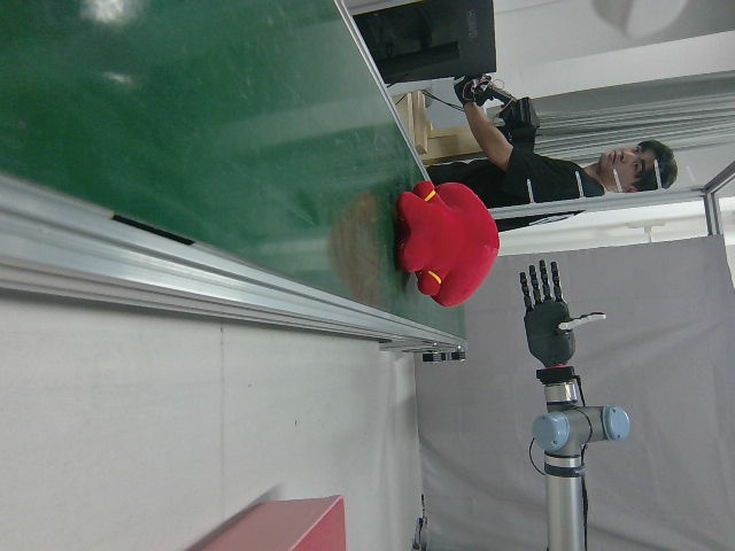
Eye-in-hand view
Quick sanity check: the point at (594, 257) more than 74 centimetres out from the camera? yes
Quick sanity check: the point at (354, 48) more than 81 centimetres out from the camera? no
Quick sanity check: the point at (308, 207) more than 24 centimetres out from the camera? yes
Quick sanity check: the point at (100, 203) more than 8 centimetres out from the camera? yes
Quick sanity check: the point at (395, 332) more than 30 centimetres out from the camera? yes
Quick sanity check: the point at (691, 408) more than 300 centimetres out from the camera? no
